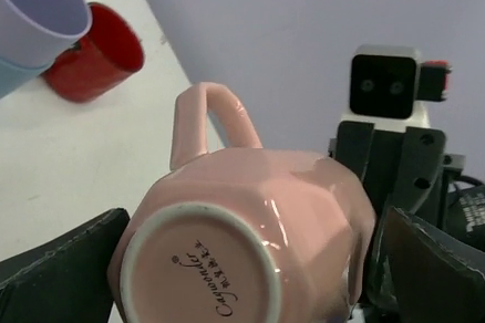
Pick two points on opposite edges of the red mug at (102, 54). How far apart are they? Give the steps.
Real size ≈ 11.6 cm
Edge pixels: (72, 101), (125, 21)
Apparent size = √((125 - 72)² + (101 - 21)²) = 96 px
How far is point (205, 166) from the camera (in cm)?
12.9
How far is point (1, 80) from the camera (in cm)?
33.2
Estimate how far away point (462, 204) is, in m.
0.307
